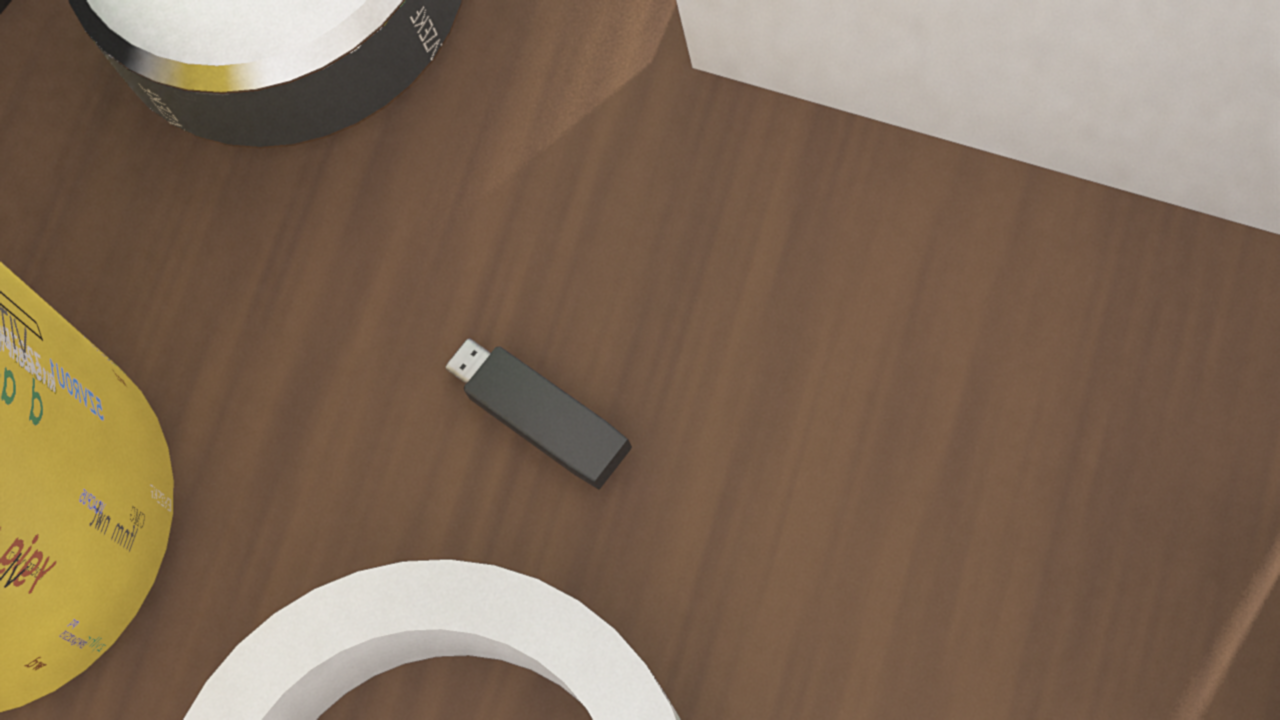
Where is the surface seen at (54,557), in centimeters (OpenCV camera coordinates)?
(-10.7, 3.6, 37.3)

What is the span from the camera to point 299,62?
0.420m

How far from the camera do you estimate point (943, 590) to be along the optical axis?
39.7cm

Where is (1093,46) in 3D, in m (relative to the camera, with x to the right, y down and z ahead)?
(0.083, -0.057, 0.371)

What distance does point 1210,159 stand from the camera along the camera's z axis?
39.4 centimetres

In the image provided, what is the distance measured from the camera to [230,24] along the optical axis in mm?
423

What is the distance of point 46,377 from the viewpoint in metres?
0.361

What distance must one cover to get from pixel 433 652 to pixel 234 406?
72 millimetres

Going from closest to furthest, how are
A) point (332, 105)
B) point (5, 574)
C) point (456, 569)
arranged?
1. point (5, 574)
2. point (456, 569)
3. point (332, 105)

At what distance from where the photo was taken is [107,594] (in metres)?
0.398

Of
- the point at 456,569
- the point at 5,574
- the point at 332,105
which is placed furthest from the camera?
the point at 332,105

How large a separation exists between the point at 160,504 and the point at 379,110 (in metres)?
0.099

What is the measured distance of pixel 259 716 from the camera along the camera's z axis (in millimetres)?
383

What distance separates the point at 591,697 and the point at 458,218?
0.117 metres

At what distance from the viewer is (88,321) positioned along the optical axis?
44.3cm

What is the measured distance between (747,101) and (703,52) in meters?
0.015

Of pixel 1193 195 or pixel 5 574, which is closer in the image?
pixel 5 574

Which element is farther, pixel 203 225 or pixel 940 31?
pixel 203 225

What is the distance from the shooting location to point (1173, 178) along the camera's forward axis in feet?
1.336

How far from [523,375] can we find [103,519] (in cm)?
8.8

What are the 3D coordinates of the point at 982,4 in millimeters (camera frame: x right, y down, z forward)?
(63, -65, 372)

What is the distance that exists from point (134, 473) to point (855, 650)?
0.477ft

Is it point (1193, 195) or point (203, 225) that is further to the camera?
point (203, 225)
